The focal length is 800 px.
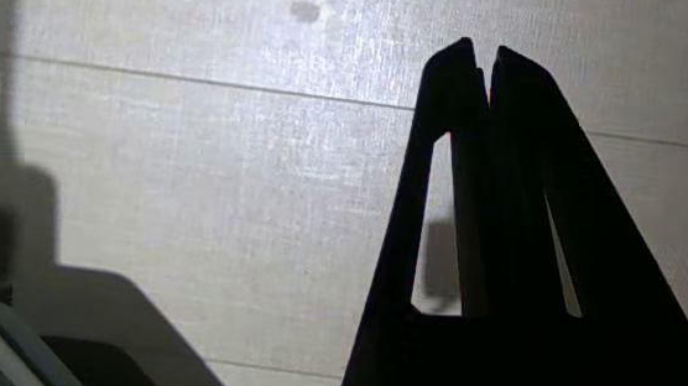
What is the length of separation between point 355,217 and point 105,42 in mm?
217

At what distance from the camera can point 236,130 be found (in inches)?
22.76

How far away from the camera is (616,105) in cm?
55.1

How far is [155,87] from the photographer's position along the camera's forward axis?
58.1 cm

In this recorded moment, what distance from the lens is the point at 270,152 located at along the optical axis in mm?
577

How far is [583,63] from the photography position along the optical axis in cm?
55.0

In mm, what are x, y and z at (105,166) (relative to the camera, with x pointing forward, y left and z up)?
(589, 168, 21)

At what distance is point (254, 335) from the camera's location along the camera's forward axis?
0.590 m

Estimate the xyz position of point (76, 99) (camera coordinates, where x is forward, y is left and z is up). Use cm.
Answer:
(58.7, 18.9, 6.8)

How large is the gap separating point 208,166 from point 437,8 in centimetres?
19.8

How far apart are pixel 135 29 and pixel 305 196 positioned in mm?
170

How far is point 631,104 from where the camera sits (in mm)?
550

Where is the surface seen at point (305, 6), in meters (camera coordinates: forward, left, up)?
(0.565, 0.027, 0.133)

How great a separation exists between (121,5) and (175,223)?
0.160 meters

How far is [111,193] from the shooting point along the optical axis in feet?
1.939

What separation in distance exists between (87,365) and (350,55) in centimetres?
28.9

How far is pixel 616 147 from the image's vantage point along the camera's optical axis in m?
0.555

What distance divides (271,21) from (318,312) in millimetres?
209
